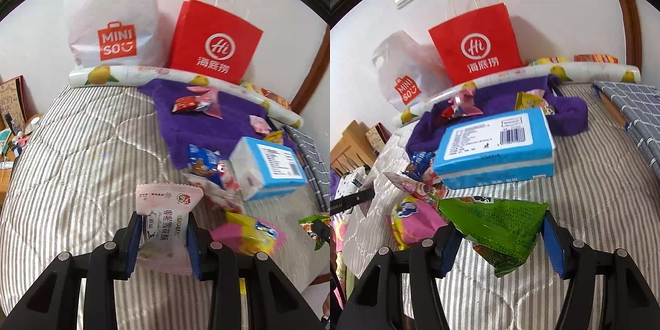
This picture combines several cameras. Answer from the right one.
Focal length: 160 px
Query: Tell me the distance from the viewpoint to the red paper bag at pixel (x=477, y=46). (Unit: m) Use a full sentence.
Result: The range from the camera to the red paper bag at pixel (x=477, y=46) is 0.347 m.
Query: Which is nearer to us in this shot, the blue box at pixel (x=497, y=147) or the purple cloth at pixel (x=566, y=114)? Use a full sentence.
Result: Comparing the blue box at pixel (x=497, y=147) with the purple cloth at pixel (x=566, y=114), the nearer to the camera is the blue box.
Query: What's the camera depth reading for the green snack packet at pixel (x=500, y=223), in m? Use a full sentence.
Result: Seen from the camera, the green snack packet at pixel (x=500, y=223) lies at a depth of 0.094 m.
Query: What is the depth value of the point at (x=421, y=51), in m? Use a full sentence.
Result: The z-distance from the camera to the point at (x=421, y=51) is 0.369 m.
Query: Okay, the point at (x=432, y=207) versus the point at (x=600, y=73): which one's closer to the camera? Use a full sentence.
Result: Weighing the point at (x=432, y=207) against the point at (x=600, y=73) for camera distance, the nearer is the point at (x=432, y=207).
Query: What is the distance between the camera and the point at (x=429, y=56), in m? Use a full sentence.
Result: The point at (x=429, y=56) has a depth from the camera of 0.404 m.
Query: How far off is the point at (x=382, y=184) from whoever took this picture, in m? Use a full sentence.
Result: The camera is separated from the point at (x=382, y=184) by 0.317 m.
Query: Along the viewing direction, how far away is the point at (x=533, y=190), in m? Use a full sentence.
Result: The point at (x=533, y=190) is at a depth of 0.194 m.
